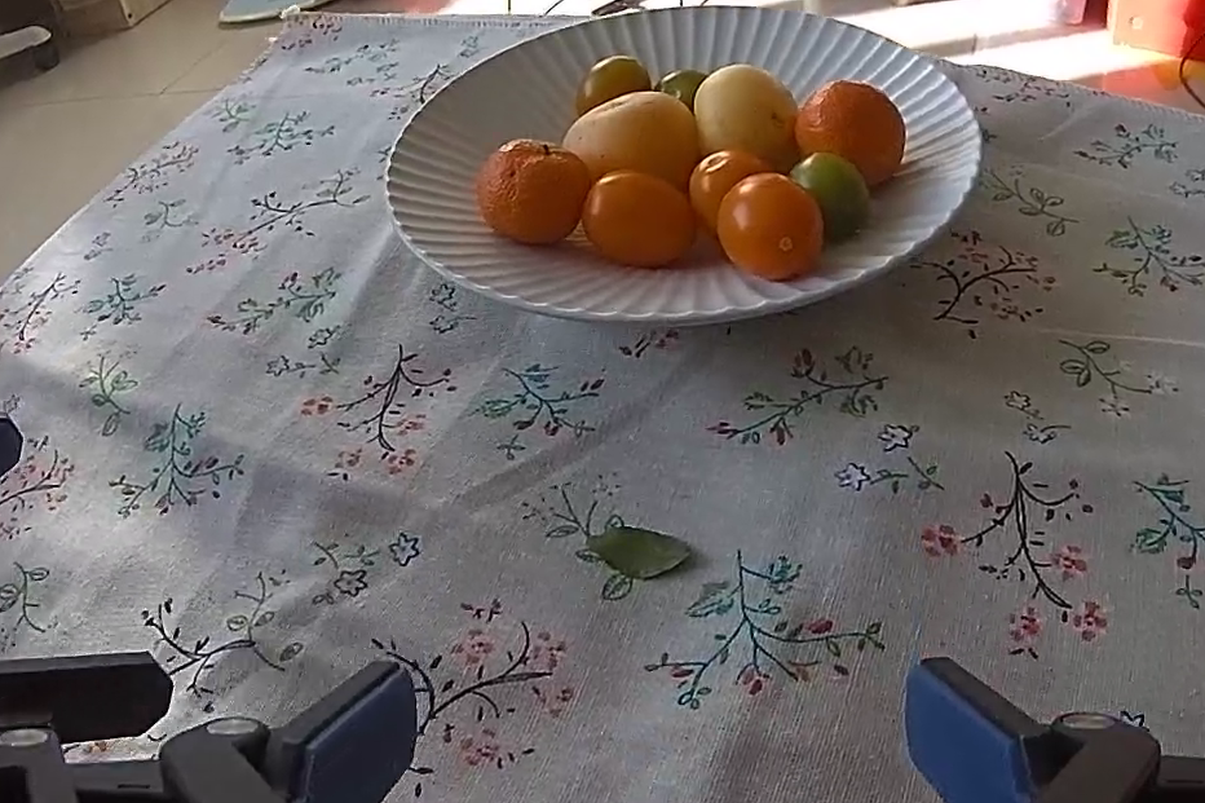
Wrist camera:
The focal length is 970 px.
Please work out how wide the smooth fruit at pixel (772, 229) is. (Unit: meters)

0.032

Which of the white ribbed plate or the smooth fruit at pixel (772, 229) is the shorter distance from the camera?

smooth fruit

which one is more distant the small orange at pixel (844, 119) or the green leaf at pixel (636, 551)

small orange

